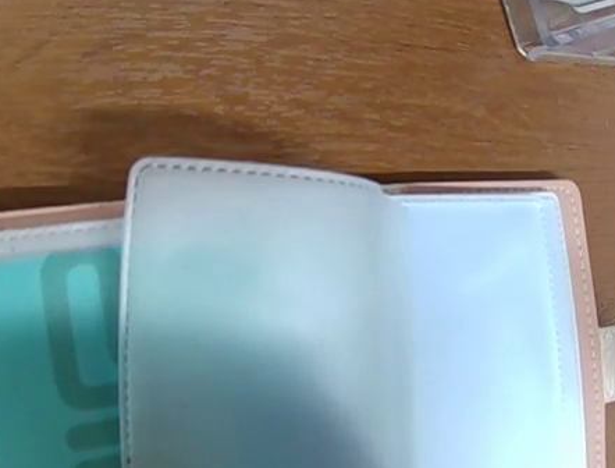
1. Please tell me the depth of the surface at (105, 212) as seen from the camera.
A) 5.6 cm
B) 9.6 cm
B)
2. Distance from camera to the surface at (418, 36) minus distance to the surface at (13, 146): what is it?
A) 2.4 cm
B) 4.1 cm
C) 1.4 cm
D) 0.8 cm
B)
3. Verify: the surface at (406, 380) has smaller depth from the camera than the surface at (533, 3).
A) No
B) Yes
B)
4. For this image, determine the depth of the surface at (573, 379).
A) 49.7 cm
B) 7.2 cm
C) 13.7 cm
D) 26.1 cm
C)
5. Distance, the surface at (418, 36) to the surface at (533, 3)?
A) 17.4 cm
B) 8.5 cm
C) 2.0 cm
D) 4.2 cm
D)
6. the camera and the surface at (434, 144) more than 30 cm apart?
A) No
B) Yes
A)
